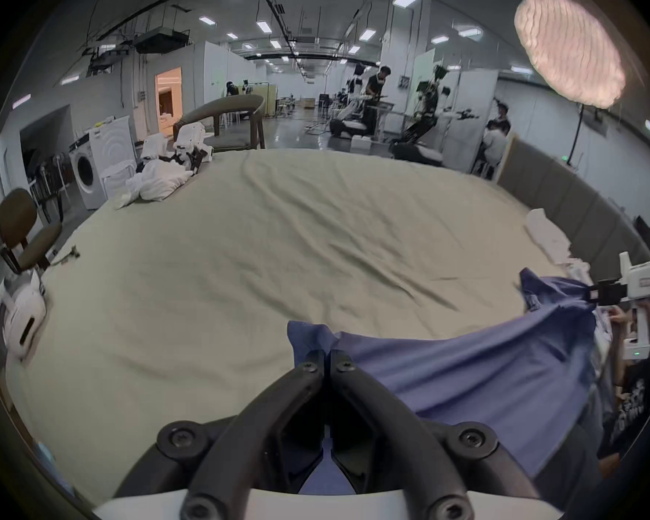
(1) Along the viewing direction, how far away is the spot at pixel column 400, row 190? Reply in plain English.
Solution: The depth of the spot at pixel column 400, row 190 is 58.7 centimeters.
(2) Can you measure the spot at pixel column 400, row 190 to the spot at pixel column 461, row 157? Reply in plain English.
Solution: The direct distance between the spot at pixel column 400, row 190 and the spot at pixel column 461, row 157 works out to 288.5 centimeters.
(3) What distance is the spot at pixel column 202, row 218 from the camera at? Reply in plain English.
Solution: The spot at pixel column 202, row 218 lies at roughly 39.3 centimeters from the camera.
